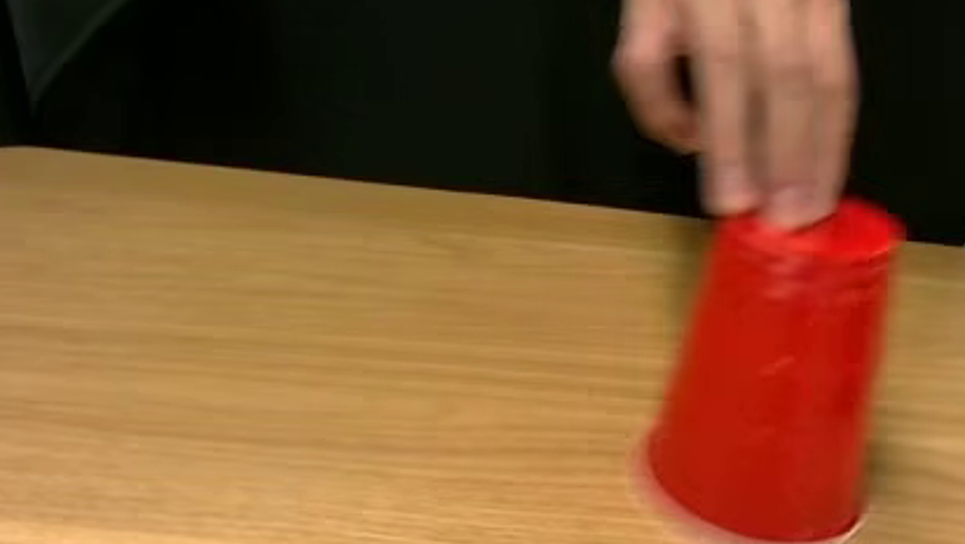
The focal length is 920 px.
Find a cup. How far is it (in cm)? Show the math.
Position in the image: (757, 439)
Opposite edges: (680, 359), (872, 388)
Size in the image = √((872 - 680)² + (388 - 359)²) = 194 px
Real size ≈ 6.9 cm
Depth = focal length × real size / size in the image = 920 × 6.9 / 194 = 32.7 cm
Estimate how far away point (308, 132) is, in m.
0.687
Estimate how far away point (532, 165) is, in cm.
68.3
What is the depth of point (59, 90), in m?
0.664
